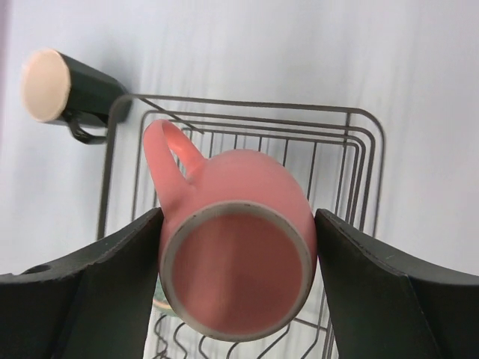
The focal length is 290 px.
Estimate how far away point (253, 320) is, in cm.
11.1
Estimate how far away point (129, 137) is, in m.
0.421
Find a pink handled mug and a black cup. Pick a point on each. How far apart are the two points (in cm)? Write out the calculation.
Pink handled mug: at (238, 237), depth ≈ 10.6 cm
Black cup: at (67, 93), depth ≈ 31.6 cm
Gap in the image plane ≈ 22.2 cm
Depth gap = 31.6 - 10.6 = 21.0 cm
Straight-line distance = √(gap in the image plane² + depth gap²) = √(22.2² + 21.0²) = 30.6 cm
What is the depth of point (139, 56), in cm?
41.3
